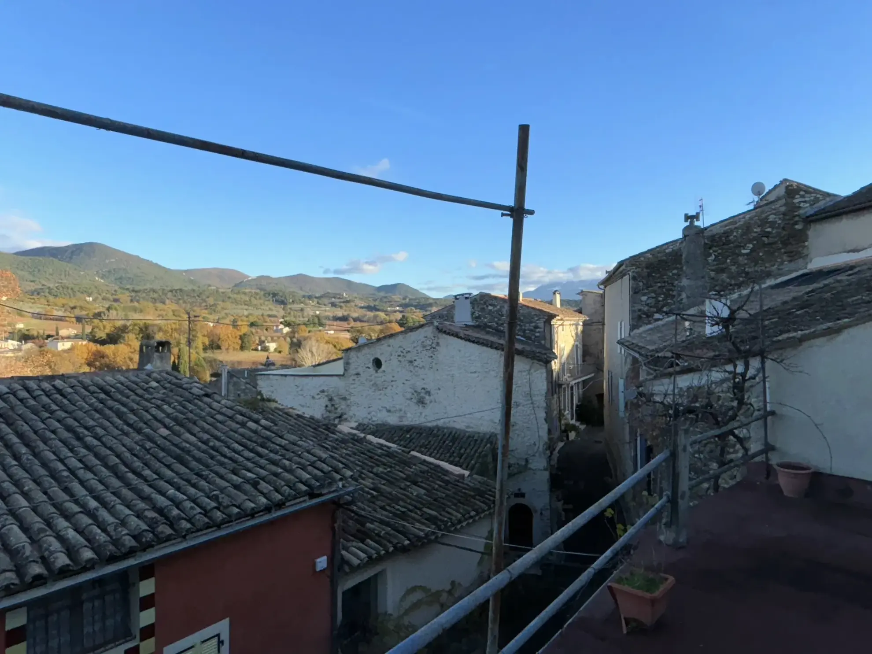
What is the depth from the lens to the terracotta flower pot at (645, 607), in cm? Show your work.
Edges: (612, 598), (675, 580)
Physical span across the line of sight ≈ 31.9 cm
Span in pixels = sqrt((675 - 612)^2 + (598 - 580)^2) = 66 px
Focal length ≈ 540 px
Distance = focal length * physical span / span in pixels = 540 * 31.9 / 66 = 261.0 cm
